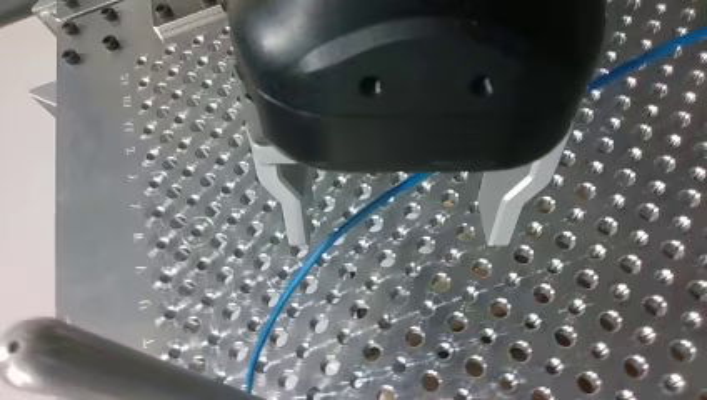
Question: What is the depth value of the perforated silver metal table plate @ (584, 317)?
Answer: 21.8 cm

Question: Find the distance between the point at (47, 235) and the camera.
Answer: 30.0 cm

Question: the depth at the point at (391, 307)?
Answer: 23.5 cm

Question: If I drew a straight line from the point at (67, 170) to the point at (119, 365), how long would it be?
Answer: 25.3 cm

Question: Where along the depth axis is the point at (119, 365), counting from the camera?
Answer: 9.7 cm

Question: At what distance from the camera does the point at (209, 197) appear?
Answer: 28.0 cm

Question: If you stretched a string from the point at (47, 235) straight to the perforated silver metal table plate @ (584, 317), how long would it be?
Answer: 29.4 cm

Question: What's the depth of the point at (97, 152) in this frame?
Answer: 30.9 cm

